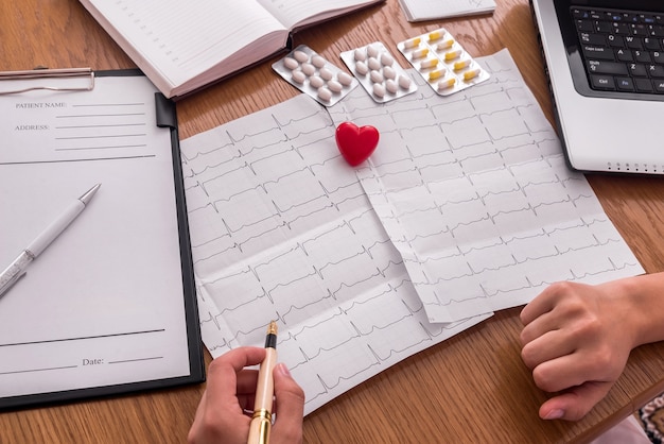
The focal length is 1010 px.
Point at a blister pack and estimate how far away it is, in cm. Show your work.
Position in the image: (442, 62)
Endpoints: (404, 40), (481, 82)
Apparent span = √((481 - 404)² + (82 - 40)²) = 88 px
Real span ≈ 8.6 cm
Distance = focal length · real span / apparent span = 1010 · 8.6 / 88 = 98.7 cm
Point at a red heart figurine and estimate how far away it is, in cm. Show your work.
Position in the image: (355, 141)
Endpoints: (337, 126), (370, 154)
Apparent span = √((370 - 337)² + (154 - 126)²) = 43 px
Real span ≈ 3.9 cm
Distance = focal length · real span / apparent span = 1010 · 3.9 / 43 = 91.6 cm
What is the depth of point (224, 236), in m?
0.872
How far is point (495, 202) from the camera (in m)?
0.920
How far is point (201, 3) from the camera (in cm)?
98.0
